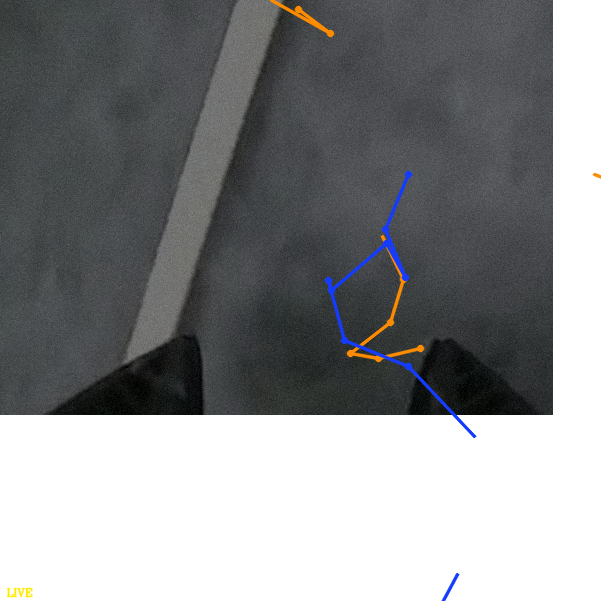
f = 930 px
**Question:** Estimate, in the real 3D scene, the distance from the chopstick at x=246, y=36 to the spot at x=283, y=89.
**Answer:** Roughly 1.0 centimeters in a straight line.

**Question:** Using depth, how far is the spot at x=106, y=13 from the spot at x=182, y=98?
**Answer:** My estimate is 1.5 centimeters.

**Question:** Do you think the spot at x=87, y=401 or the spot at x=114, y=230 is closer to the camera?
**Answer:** Should be the spot at x=87, y=401.

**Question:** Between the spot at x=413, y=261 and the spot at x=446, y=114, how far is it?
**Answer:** Straight line: 2.2 centimeters.

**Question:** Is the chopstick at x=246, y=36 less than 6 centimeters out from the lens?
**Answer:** Nope

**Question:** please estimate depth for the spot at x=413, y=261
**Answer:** Approximately 13.5 centimeters.

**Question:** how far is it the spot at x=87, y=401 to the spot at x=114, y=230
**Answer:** Straight line: 3.1 centimeters.

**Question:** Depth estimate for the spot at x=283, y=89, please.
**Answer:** Roughly 12.9 centimeters from the viewpoint.

